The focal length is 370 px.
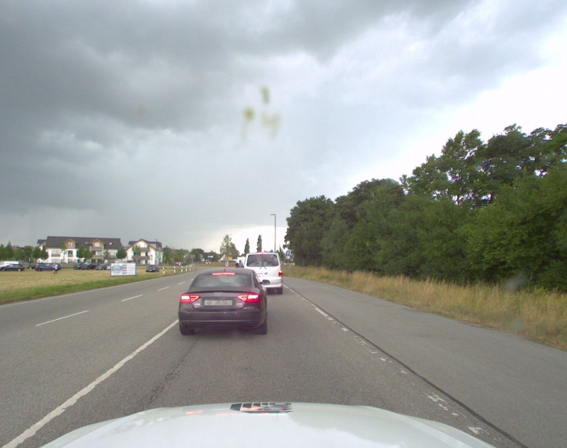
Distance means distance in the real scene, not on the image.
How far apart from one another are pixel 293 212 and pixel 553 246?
6546cm

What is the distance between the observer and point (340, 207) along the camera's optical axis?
52.2 meters

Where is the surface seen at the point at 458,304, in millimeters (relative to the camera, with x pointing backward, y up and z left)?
(-12405, -2614, -5596)

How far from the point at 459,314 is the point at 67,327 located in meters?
11.0

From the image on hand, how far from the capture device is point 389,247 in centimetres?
2786

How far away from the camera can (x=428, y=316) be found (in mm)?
11067

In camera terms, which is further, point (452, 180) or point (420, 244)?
point (452, 180)

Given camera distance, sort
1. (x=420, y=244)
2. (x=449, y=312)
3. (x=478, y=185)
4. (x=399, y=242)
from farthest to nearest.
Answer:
(x=478, y=185) → (x=399, y=242) → (x=420, y=244) → (x=449, y=312)

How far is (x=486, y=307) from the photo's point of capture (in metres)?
11.3

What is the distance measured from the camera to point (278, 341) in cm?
697

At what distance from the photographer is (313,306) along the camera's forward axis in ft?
40.6

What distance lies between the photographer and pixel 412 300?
15.3 meters

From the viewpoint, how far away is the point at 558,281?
1594 cm

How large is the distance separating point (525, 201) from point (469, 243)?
9.24 ft

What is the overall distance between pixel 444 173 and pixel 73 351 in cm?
3236

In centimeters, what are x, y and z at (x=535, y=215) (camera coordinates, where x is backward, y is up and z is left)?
(-1618, 24, -1014)

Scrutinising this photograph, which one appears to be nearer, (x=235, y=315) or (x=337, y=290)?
(x=235, y=315)

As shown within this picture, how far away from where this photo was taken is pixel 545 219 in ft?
53.9

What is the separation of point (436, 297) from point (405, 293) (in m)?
2.84

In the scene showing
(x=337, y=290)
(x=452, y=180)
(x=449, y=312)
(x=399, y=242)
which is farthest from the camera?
(x=452, y=180)

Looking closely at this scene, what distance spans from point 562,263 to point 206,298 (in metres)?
15.1

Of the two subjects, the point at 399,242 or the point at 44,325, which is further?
the point at 399,242

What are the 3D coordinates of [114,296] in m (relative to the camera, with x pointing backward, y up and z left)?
(-16.73, -3.37, 7.92)
